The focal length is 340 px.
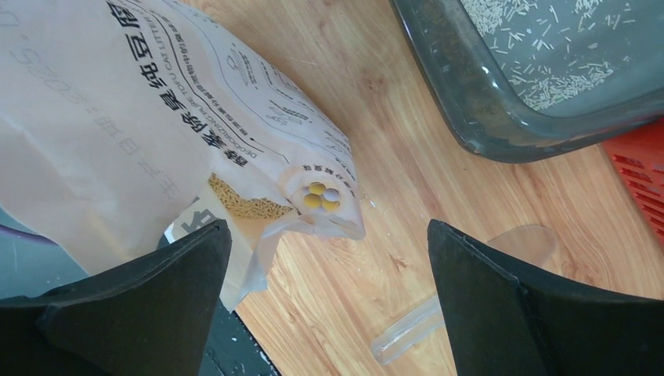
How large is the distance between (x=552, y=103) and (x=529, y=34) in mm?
67

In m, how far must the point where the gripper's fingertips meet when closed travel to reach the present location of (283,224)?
0.036

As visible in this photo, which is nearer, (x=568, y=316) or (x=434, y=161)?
(x=568, y=316)

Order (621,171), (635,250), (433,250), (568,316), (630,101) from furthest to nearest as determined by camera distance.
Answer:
(635,250) → (621,171) → (630,101) → (433,250) → (568,316)

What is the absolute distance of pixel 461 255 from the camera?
10.9cm

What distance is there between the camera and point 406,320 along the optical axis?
1.279 feet

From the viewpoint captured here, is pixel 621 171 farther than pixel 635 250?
No

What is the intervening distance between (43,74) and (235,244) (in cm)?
9.8

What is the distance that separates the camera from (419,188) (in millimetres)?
352

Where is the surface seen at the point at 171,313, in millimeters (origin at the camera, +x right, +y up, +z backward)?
(-45, -36, -95)

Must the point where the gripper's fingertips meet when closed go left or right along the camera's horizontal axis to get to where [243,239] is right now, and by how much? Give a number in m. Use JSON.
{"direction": "left", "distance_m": 0.035}

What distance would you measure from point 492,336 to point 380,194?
0.271 m

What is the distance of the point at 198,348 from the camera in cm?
11.5

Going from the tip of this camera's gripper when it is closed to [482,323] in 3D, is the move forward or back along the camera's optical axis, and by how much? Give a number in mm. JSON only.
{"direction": "back", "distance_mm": 55}

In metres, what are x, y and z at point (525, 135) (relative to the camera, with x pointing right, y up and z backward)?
(0.132, 0.034, -0.224)

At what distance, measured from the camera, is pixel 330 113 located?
13.45 inches

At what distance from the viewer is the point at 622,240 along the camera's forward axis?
1.135 ft

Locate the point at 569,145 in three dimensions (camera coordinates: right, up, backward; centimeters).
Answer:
(18.4, 3.1, -25.4)

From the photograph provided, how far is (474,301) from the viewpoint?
10.0cm

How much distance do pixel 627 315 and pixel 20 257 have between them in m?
0.567

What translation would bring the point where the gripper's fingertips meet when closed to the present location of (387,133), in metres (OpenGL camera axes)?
(0.065, 0.071, -0.192)

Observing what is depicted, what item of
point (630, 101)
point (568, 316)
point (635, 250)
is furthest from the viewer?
point (635, 250)

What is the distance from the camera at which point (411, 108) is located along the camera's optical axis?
333 mm

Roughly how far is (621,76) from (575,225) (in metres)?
0.147

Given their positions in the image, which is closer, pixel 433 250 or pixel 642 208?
pixel 433 250

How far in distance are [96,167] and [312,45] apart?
0.255m

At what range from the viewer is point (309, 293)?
395 millimetres
